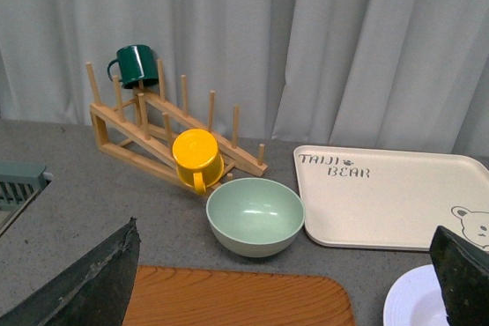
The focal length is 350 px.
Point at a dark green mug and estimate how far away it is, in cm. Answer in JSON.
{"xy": [135, 65], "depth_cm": 65.6}
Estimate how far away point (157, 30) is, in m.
0.65
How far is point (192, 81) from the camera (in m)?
0.70
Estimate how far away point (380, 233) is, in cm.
53.2
